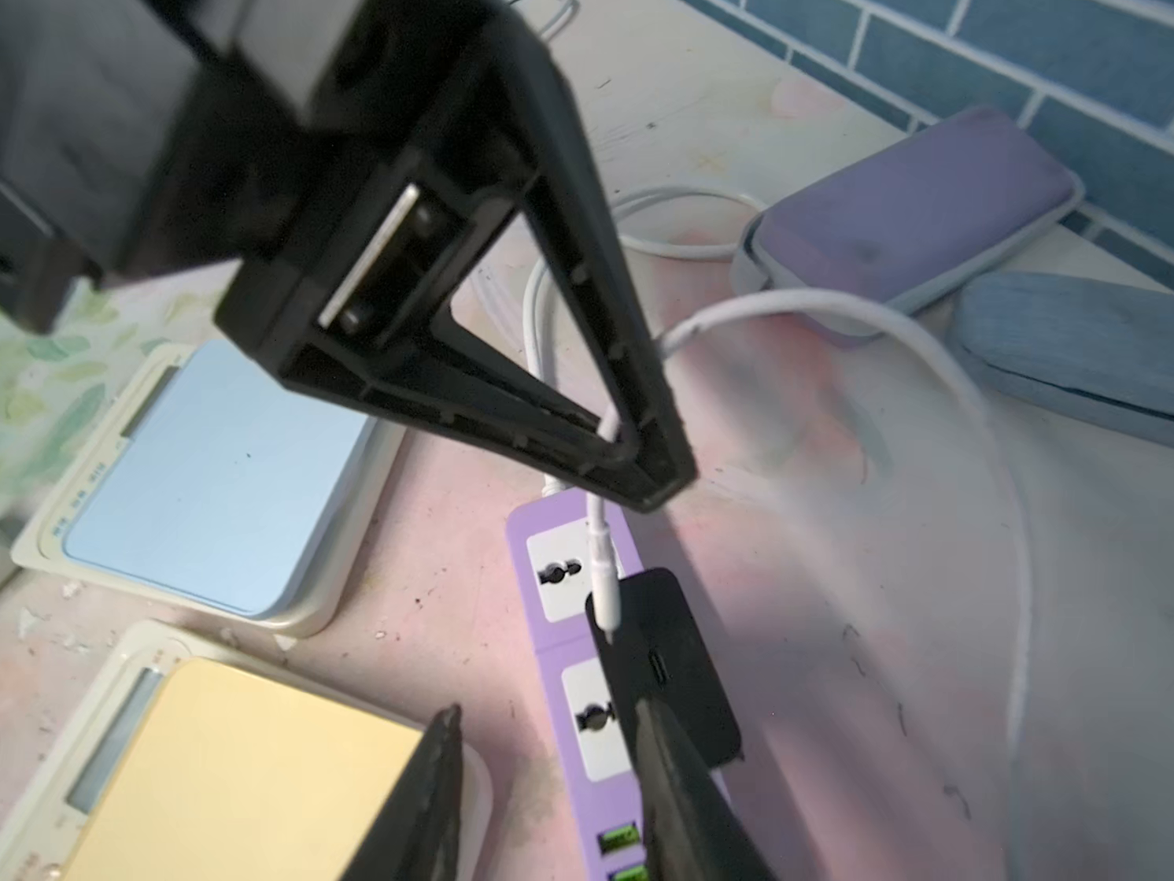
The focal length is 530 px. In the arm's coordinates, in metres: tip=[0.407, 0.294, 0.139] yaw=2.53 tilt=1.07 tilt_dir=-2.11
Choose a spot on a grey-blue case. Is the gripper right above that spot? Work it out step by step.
Grey-blue case: at (1161, 367)
Going straight down, the gripper lands at: (571, 769)
Error right in the image ≈ 0.245 m
Error up in the image ≈ 0.134 m
Image right, in the arm's axes = (cos(yaw), sin(yaw)) = (cos(2.53), sin(2.53)) = (-0.819, 0.574)
Image up, in the arm's axes = (-sin(yaw), cos(yaw)) = (-0.574, -0.819)
Move = error right × image right + error up × image up = 0.245 × (-0.819, 0.574) + 0.134 × (-0.574, -0.819) = (-0.278, 0.031) m
Goal = tip + move = (0.407, 0.294) + (-0.278, 0.031) = (0.129, 0.325) m
Length of the move = √((-0.278)² + 0.031²) = 0.280 m
Lined up (within 0.02 m)? 0.280 ≥ 0.02, so no
